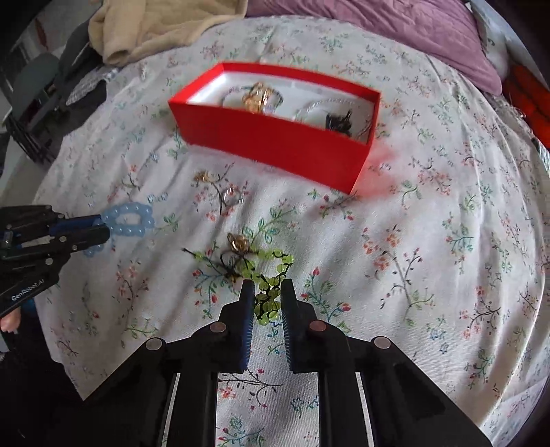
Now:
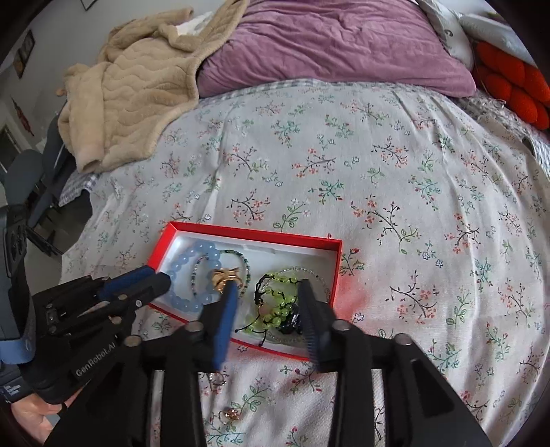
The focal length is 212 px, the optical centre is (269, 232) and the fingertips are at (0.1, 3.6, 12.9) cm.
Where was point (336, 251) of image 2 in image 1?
[375, 99]
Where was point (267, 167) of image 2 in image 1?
[310, 62]
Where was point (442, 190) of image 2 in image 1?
[455, 123]
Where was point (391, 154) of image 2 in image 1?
[416, 86]
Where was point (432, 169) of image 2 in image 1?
[448, 110]
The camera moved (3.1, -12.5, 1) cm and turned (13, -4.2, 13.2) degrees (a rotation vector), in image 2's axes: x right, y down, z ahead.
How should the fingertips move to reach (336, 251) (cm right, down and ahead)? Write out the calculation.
In image 1: (375, 99)
Lens distortion: too large to triangulate
Depth by eye ~ 16.4 cm
Right of the camera ~ 5.4 cm
Down from the camera ~ 1.5 cm
Offset = (right, down, depth) - fingertips = (5.4, 1.5, 16.4) - (0.1, 3.6, 12.9) = (5.3, -2.1, 3.5) cm
Is that point where the fingertips would close? no
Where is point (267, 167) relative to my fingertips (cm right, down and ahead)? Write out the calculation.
In image 1: (310, 62)
Lens distortion: too large to triangulate
Depth by eye ~ 29.2 cm
Right of the camera ~ -0.3 cm
Down from the camera ~ -9.3 cm
Offset = (right, down, depth) - fingertips = (-0.3, -9.3, 29.2) - (0.1, 3.6, 12.9) = (-0.4, -12.9, 16.3) cm
Is that point where the fingertips would close? no
